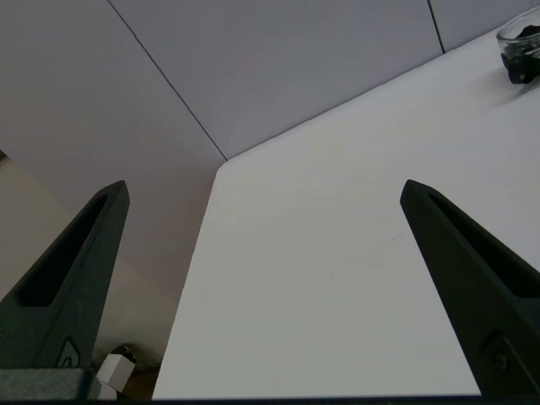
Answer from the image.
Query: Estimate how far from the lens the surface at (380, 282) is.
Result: 33.0 cm.
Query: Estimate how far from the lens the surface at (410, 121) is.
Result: 48.5 cm.
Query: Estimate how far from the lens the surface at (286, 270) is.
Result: 40.3 cm.
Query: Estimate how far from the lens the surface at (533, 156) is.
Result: 34.7 cm.
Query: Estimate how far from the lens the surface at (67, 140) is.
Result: 69.3 cm.
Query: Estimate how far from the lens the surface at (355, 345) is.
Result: 29.9 cm.
